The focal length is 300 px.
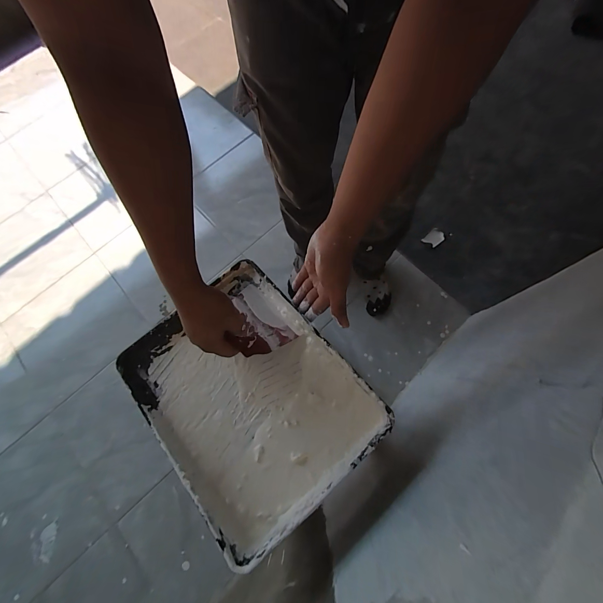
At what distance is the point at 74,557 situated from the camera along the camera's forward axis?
800mm

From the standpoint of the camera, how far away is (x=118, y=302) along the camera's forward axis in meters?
1.041

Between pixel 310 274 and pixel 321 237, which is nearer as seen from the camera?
pixel 321 237

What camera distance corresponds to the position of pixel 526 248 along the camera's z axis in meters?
1.108

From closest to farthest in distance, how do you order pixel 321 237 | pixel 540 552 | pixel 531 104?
pixel 540 552 < pixel 321 237 < pixel 531 104

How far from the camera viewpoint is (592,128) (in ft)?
4.060

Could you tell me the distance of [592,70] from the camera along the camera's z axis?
128.6cm

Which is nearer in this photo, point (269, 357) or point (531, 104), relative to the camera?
point (269, 357)

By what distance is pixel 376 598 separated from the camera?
28.6cm

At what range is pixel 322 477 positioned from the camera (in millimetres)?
440

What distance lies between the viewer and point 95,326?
102.2cm

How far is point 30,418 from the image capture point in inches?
36.31

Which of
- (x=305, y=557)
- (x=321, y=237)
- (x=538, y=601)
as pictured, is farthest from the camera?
(x=305, y=557)

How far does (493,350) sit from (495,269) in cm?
62.1

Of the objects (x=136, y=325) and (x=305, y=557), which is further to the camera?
(x=136, y=325)

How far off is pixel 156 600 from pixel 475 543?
902mm

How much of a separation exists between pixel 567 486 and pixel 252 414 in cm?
37.2

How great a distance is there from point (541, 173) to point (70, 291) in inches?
72.06

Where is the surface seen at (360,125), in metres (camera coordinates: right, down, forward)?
(0.065, -0.195, 0.333)

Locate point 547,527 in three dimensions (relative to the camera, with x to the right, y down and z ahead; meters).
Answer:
(0.167, 0.153, 0.208)

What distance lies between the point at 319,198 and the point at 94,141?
1.550 ft

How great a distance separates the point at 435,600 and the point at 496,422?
0.661 feet

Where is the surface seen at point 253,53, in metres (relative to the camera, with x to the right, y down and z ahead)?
(-0.069, -0.353, 0.425)
